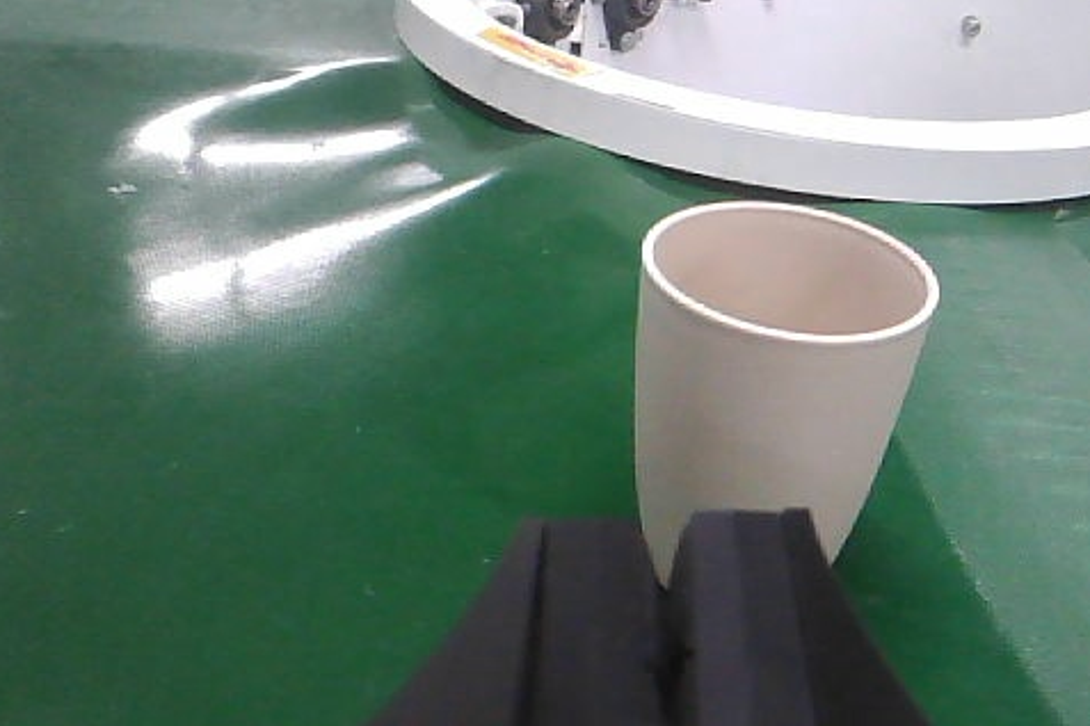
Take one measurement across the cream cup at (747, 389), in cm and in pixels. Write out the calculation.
Real size ~ 7.1 cm
Edge pixels: (636, 389), (908, 389)
Size in pixels = 908 - 636 = 272 px
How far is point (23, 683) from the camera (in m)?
0.271
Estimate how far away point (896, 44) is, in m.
1.108
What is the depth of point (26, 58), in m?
0.640
